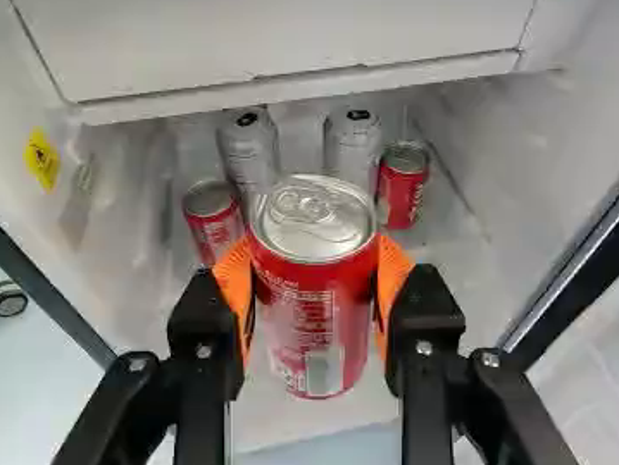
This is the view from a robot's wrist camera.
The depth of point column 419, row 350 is 13.1 cm.
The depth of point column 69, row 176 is 28.4 cm.
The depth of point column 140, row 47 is 23.7 cm.
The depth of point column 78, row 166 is 29.8 cm.
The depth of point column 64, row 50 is 22.8 cm.
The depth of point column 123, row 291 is 35.9 cm.
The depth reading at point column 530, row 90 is 37.2 cm.
